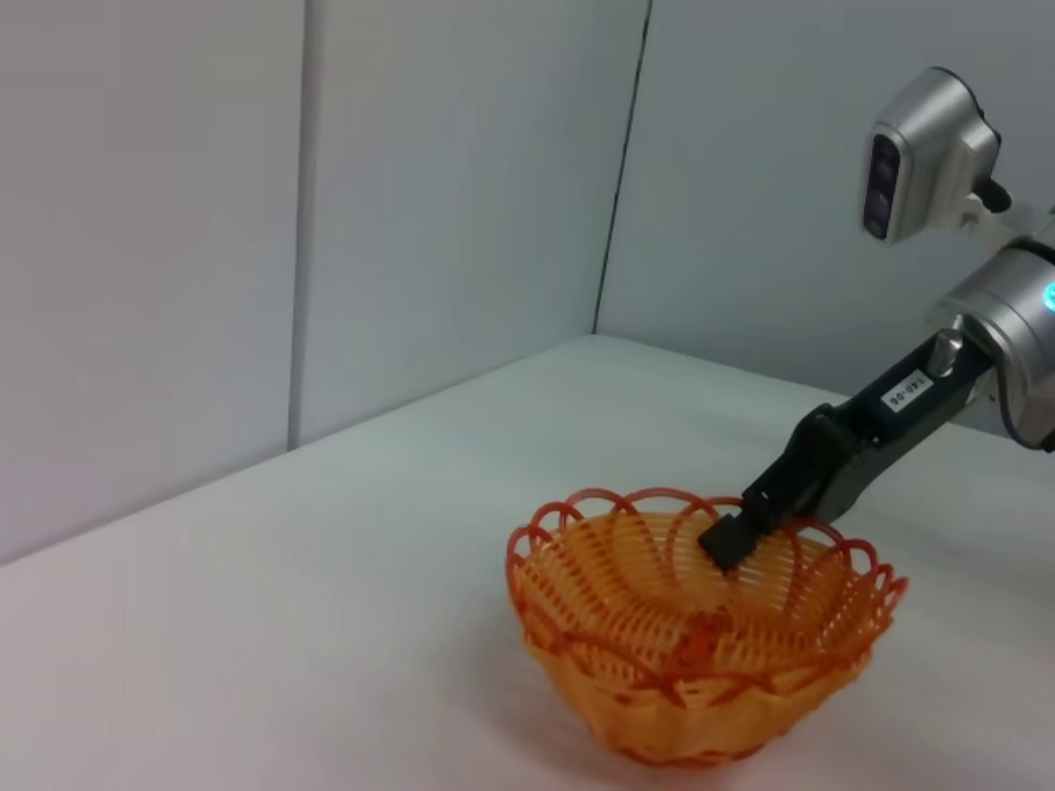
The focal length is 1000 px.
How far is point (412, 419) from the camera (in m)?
0.635
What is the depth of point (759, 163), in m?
0.800
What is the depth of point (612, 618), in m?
0.405
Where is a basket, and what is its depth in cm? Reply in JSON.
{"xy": [679, 658], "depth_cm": 39.5}
